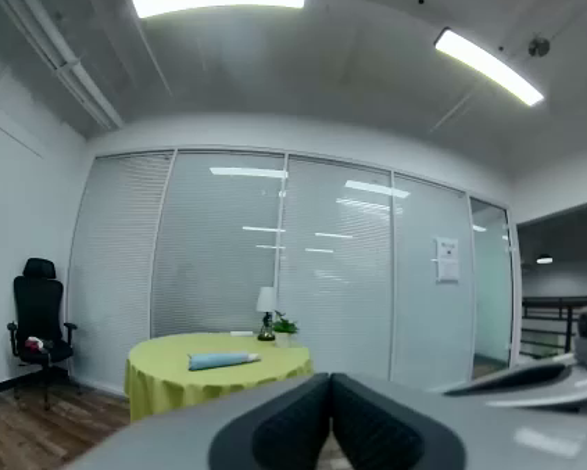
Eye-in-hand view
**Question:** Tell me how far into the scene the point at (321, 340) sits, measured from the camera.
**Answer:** In this image, the depth of the point at (321, 340) is roughly 1.61 m.

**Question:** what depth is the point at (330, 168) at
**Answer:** The photo places the point at (330, 168) at a depth of 2.04 m.

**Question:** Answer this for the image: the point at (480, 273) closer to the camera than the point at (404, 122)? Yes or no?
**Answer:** yes

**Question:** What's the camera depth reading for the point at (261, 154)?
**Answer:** The depth of the point at (261, 154) is 2.03 m.

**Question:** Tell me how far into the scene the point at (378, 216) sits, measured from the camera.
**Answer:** In this image, the depth of the point at (378, 216) is roughly 1.94 m.

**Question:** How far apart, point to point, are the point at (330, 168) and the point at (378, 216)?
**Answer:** The estimated distance from the point at (378, 216) to the point at (330, 168) is 0.67 m.

